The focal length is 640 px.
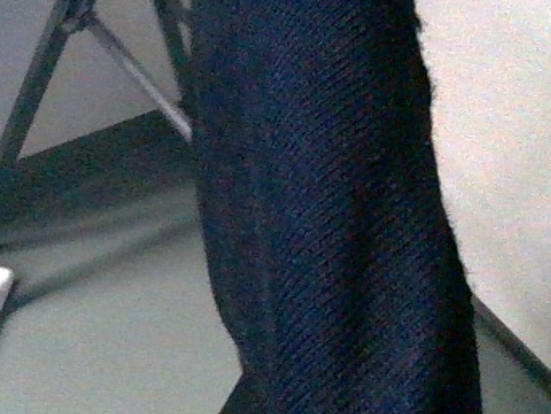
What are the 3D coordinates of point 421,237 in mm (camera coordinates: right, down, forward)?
(14, 3, 64)

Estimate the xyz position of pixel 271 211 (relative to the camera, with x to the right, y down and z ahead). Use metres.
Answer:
(0.000, 0.001, 0.067)

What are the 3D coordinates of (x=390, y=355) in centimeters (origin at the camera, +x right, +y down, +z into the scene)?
(1.1, 1.5, 6.2)

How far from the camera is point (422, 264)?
6.3 centimetres

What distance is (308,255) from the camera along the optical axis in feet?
0.210

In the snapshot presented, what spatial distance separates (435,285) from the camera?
0.063 m

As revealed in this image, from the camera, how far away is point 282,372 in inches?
2.56

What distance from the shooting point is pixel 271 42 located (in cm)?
6.9

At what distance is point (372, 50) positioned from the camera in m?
0.066

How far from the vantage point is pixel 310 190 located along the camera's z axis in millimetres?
64

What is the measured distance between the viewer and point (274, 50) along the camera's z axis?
2.69 inches

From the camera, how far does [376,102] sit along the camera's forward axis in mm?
65
